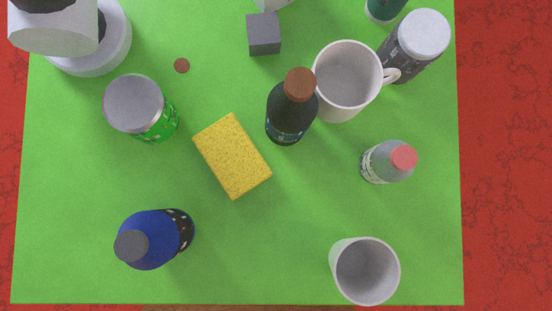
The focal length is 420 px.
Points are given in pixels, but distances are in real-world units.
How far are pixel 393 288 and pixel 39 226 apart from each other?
0.485 m

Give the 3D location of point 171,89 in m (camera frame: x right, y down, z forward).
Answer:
(-0.154, -0.097, 0.617)

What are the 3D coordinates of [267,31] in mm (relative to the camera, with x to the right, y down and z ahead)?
(-12, -174, 586)

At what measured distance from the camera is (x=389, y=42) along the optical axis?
552 mm

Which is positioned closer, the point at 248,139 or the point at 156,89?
the point at 156,89

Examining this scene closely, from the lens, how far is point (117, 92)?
19.80 inches

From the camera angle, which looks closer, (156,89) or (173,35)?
(156,89)

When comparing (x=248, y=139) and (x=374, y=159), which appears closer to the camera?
(x=374, y=159)

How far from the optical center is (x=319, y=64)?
0.596m

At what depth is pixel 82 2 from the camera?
493 millimetres

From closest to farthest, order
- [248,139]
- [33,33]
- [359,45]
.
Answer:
1. [33,33]
2. [359,45]
3. [248,139]

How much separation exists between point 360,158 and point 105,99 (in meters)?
0.352

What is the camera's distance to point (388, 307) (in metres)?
1.356

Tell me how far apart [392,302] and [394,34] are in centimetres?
36.9

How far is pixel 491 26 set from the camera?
4.838ft

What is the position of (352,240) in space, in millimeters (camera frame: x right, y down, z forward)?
(90, 101, 496)

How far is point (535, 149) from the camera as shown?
1.433m

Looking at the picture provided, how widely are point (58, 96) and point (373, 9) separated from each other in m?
0.477

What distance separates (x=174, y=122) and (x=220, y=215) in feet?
0.480

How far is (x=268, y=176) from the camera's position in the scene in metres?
0.581

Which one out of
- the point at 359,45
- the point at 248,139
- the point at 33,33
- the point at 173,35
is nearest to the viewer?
the point at 33,33

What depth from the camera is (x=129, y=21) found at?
619mm

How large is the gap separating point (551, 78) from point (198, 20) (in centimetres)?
136.5
